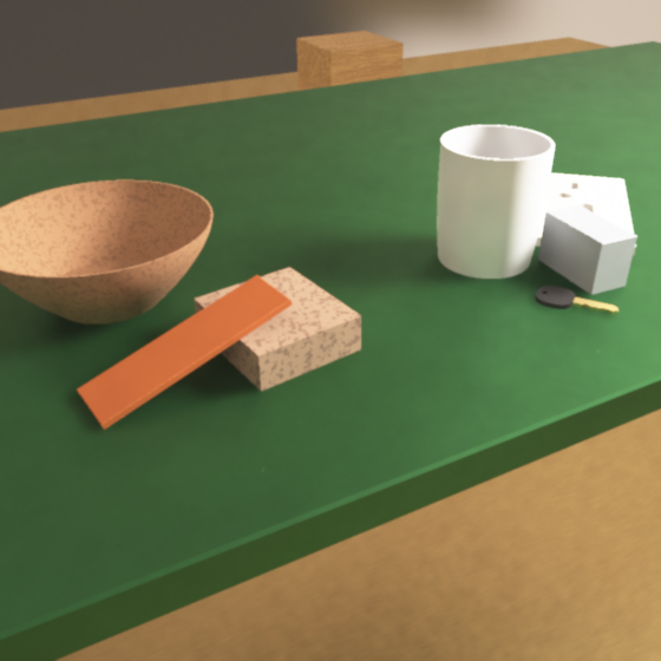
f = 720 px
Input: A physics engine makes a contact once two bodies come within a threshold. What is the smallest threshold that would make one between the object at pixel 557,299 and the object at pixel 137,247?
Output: 9.3 inches
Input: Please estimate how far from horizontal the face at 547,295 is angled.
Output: 2 deg
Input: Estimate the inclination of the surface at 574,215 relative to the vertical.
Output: 90 deg
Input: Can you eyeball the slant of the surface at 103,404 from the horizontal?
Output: 16 deg
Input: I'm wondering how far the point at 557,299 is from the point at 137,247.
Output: 12.6 inches
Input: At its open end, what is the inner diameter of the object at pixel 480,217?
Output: 3.1 inches
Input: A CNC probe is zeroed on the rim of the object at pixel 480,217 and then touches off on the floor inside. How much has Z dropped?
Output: 3.6 inches
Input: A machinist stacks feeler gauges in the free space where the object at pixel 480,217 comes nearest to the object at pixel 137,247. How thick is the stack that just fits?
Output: 6.7 inches
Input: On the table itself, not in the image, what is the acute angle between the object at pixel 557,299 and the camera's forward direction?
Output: 62 deg
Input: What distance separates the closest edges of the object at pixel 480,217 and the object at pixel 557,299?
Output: 1.1 inches
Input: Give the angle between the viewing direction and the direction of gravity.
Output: 58 deg
